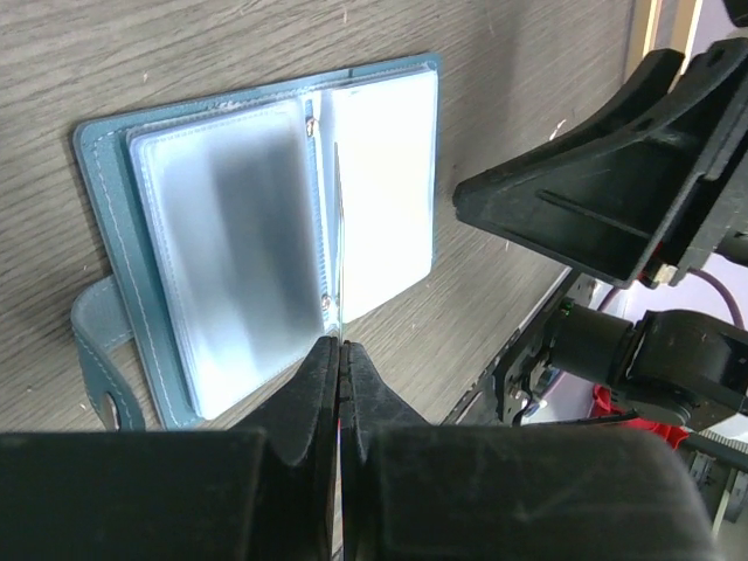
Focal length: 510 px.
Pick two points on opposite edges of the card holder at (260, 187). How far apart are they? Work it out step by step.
True size ≈ 10.1 cm
Opposite edges: (235, 92), (290, 365)
Apparent size = √((290 − 235)² + (365 − 92)²) = 278 px
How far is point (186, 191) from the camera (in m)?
0.142
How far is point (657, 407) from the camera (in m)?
0.374
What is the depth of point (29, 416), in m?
0.136
